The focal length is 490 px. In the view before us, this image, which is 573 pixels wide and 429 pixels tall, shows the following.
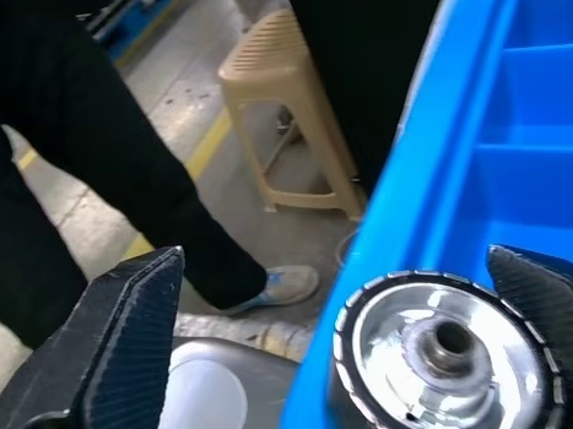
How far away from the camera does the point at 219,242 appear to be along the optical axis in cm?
90.4

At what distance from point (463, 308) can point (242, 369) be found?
0.889ft

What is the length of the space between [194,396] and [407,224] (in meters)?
0.233

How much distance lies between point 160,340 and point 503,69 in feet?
0.497

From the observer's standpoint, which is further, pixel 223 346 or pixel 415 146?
pixel 223 346

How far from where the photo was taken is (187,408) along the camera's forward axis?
297 millimetres

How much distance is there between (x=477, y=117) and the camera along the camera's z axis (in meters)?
0.151

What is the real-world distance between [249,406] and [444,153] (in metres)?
0.242

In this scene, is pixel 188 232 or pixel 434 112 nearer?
pixel 434 112

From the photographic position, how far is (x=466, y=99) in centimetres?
14.8

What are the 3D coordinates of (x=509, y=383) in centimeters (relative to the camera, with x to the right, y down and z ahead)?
(3.4, 2.6, 7.3)

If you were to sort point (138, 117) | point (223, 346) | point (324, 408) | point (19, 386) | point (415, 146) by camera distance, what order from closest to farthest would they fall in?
point (19, 386)
point (324, 408)
point (415, 146)
point (223, 346)
point (138, 117)

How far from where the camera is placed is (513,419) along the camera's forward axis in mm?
70

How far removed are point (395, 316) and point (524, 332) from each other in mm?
20

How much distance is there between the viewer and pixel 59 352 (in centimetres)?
6.6

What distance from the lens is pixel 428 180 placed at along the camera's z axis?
12.6 centimetres

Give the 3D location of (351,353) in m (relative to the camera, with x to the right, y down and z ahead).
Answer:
(0.010, 0.022, 0.076)

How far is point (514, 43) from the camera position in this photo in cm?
18.5

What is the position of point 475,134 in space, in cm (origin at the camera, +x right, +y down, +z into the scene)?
(5.8, -2.5, 14.8)

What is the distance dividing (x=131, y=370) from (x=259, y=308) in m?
0.961

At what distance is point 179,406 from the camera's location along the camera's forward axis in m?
0.296

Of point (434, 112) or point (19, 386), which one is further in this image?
point (434, 112)

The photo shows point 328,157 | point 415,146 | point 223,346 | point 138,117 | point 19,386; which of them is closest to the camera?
point 19,386
